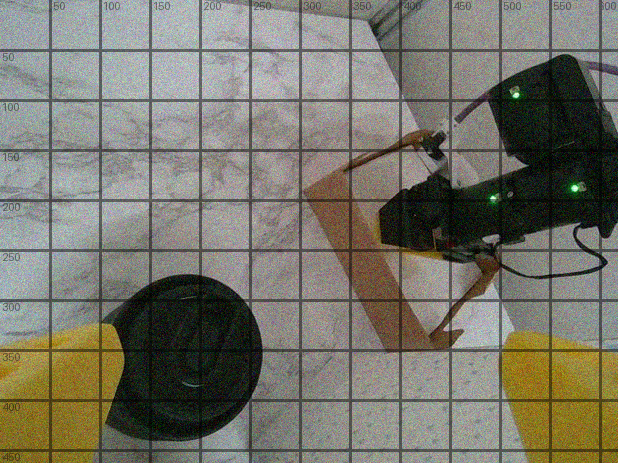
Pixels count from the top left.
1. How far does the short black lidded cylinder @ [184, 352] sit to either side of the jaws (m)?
My estimate is 0.066 m to the left.
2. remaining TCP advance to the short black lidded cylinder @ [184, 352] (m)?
About 0.069 m along the axis.
